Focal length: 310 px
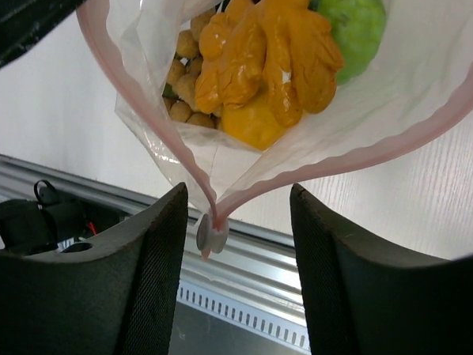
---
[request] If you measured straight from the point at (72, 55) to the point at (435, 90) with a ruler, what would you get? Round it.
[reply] Around 52 cm, point to point.
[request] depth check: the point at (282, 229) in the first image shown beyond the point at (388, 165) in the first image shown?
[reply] yep
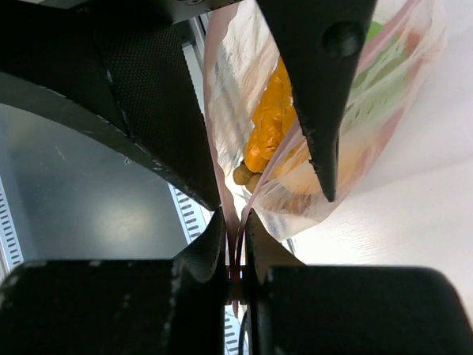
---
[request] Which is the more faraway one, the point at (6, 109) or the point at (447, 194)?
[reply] The point at (6, 109), I'd say.
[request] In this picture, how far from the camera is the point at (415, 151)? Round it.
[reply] The depth is 39 cm.
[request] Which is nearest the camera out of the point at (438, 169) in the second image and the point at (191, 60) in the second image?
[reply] The nearer one is the point at (438, 169) in the second image.
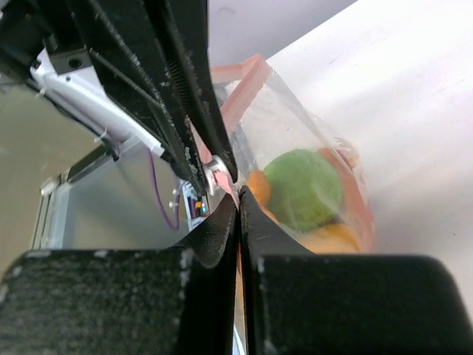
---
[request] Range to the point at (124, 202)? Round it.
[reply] Roughly 68 cm from the viewpoint.
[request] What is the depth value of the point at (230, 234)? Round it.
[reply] It's about 10 cm away.
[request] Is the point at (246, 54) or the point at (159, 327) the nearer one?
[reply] The point at (159, 327), I think.
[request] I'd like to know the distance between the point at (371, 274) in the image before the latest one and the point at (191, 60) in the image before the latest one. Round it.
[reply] They're about 48 cm apart.
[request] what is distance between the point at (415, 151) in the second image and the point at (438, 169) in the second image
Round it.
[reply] That's roughly 3 cm.
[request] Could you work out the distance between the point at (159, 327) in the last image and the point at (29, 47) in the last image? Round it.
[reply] Roughly 45 cm in a straight line.
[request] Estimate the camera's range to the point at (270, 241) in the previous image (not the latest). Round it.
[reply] I'd estimate 10 cm.
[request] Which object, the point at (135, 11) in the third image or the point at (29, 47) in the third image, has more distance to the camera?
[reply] The point at (29, 47) in the third image is further.
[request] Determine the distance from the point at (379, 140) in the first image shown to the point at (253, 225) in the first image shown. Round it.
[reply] Best guess: 18 cm.
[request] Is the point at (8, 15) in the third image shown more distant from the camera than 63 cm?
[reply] nope
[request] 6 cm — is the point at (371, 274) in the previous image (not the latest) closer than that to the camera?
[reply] yep
